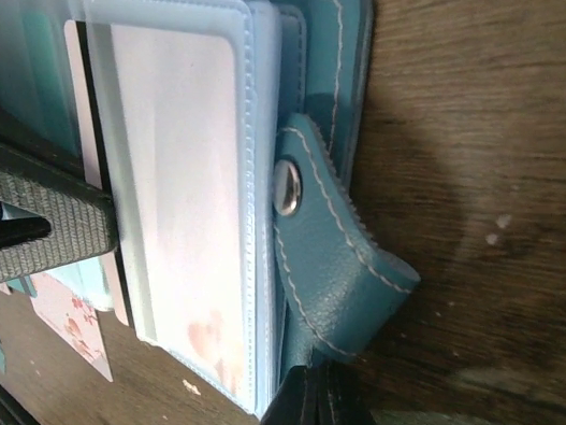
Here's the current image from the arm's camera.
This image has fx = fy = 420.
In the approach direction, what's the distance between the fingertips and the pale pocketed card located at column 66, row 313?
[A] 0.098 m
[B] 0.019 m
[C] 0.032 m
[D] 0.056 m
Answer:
[A] 0.098 m
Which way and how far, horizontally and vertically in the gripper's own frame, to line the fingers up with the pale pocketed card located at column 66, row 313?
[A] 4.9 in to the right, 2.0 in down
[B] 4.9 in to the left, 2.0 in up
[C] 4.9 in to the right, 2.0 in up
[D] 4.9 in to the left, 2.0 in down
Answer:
[D] 4.9 in to the left, 2.0 in down
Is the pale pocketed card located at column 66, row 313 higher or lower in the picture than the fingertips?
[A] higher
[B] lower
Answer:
[A] higher
